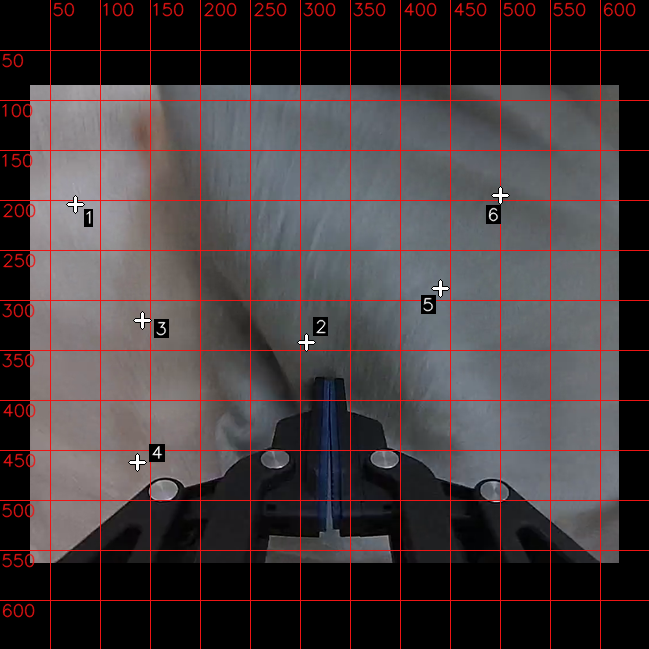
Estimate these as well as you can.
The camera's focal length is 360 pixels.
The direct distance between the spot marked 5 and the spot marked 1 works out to 161 millimeters.
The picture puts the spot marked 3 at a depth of 135 millimeters.
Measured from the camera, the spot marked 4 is 146 millimeters away.
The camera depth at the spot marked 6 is 128 millimeters.
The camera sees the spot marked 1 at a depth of 123 millimeters.
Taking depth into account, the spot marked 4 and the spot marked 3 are 72 millimeters apart.
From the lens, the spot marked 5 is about 129 millimeters away.
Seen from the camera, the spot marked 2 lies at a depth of 125 millimeters.
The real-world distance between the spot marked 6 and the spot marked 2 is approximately 100 millimeters.
